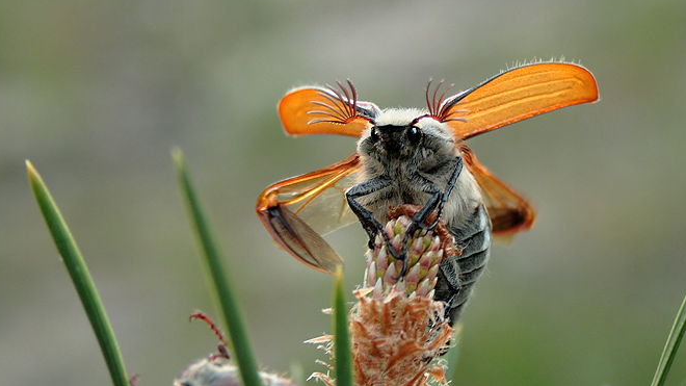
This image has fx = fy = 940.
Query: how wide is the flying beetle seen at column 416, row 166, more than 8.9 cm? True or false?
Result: False.
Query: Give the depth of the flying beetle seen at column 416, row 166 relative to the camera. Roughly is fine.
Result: 10 cm.
